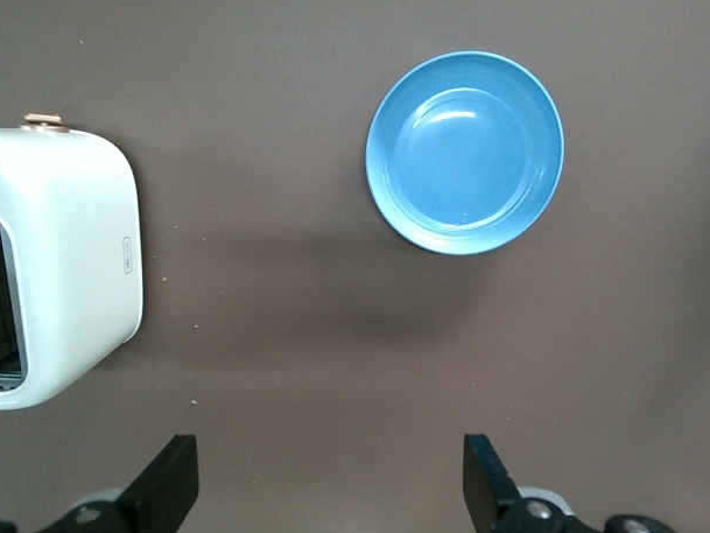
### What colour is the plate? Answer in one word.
Blue

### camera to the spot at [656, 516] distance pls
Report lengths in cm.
~59.6 cm

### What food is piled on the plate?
None, the plate is empty.

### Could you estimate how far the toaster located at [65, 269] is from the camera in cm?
~36.3 cm

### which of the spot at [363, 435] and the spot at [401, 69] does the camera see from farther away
the spot at [363, 435]

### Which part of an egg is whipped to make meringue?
The egg white

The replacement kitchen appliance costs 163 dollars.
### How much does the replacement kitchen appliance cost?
163 dollars

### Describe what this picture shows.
A plate and a white rounded appliance sit on a brownish surface, with two dark gripper fingers at the bottom edge.

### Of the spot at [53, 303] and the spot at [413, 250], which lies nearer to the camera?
the spot at [53, 303]

